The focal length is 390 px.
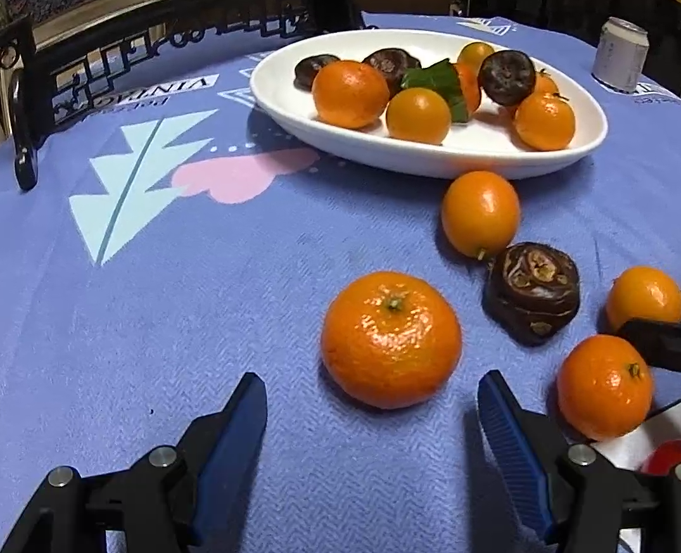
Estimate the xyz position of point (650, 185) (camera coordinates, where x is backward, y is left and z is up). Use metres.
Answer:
(-0.217, -0.228, 0.069)

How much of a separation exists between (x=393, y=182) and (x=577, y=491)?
0.587ft

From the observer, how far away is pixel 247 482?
0.11m

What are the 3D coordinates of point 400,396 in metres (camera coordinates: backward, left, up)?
(-0.110, -0.017, -0.035)

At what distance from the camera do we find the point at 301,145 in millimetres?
237

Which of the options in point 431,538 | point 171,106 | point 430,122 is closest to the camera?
point 431,538

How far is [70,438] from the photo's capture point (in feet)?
0.38

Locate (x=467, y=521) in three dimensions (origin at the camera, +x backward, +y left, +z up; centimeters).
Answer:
(-9.9, -3.8, -7.7)

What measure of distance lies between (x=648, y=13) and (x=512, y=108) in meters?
1.55

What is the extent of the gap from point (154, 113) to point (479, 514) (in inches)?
13.80

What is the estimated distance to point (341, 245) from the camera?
0.18 meters

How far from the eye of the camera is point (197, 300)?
0.524ft

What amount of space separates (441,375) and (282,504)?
0.07 m

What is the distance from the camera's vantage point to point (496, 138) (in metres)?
0.23

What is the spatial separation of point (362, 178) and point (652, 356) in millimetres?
169

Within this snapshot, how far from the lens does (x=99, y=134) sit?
0.27 metres

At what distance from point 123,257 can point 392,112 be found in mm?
161

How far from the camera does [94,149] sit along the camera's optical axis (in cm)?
25.5

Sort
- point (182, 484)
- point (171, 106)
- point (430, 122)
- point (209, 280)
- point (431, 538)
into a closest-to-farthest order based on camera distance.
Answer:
point (182, 484)
point (431, 538)
point (209, 280)
point (430, 122)
point (171, 106)

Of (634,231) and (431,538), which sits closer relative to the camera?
(431,538)

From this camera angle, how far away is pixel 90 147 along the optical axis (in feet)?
0.84

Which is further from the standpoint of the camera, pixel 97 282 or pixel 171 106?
pixel 171 106

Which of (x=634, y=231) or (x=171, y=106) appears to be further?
(x=171, y=106)
